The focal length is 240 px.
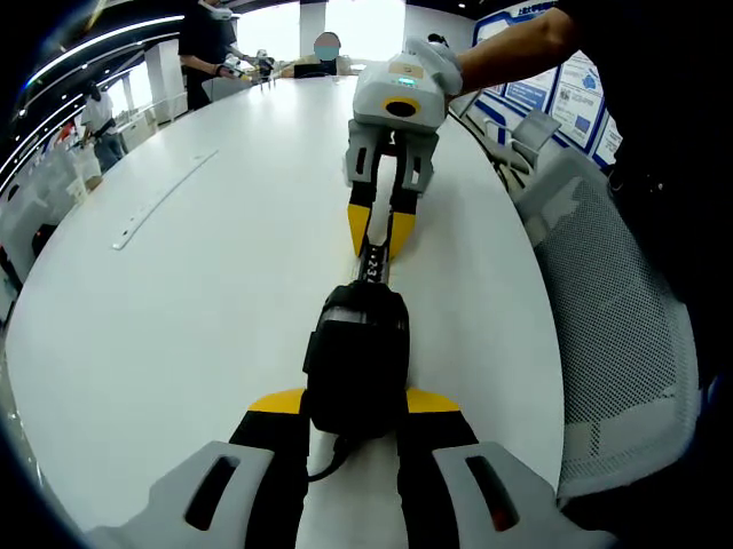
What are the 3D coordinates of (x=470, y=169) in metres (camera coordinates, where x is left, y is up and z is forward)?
(-0.208, 0.210, 0.398)

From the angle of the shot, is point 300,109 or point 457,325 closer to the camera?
point 457,325

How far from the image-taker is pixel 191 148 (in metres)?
0.43

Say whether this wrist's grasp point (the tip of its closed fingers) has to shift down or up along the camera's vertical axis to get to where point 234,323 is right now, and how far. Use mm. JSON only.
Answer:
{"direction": "up", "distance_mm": 21}

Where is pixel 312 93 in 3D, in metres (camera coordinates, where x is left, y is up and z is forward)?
(0.210, 0.790, 0.789)

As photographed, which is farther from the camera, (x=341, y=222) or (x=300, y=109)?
(x=300, y=109)

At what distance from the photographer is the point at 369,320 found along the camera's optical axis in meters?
0.10

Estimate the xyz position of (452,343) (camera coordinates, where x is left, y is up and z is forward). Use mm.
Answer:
(-79, -56, 194)

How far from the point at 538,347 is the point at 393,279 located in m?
0.17

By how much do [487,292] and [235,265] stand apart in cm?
26.0

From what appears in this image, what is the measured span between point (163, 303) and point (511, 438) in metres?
0.35

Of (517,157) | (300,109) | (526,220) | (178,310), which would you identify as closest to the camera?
(178,310)

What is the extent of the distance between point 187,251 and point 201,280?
0.189ft

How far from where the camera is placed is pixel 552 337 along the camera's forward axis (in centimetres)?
20.1

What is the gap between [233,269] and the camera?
0.22 meters

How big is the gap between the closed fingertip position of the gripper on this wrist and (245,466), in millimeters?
76

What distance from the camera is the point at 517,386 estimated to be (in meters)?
0.17

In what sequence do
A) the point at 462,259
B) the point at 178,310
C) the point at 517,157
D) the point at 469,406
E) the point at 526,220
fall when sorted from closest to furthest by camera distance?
the point at 469,406
the point at 178,310
the point at 462,259
the point at 526,220
the point at 517,157

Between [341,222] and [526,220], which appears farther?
[526,220]

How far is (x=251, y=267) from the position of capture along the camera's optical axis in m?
0.22

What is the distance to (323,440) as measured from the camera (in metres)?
0.14

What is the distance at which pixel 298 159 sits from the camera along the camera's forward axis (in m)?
0.36

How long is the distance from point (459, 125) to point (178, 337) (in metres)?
0.86

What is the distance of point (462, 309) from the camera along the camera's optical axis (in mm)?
214

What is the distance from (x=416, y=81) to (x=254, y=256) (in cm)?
21.6

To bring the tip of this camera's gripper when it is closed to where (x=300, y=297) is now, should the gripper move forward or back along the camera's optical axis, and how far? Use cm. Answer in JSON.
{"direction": "forward", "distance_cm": 9.2}

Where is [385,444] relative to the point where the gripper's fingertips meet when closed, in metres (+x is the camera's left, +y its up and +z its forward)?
(-0.013, -0.056, 0.023)
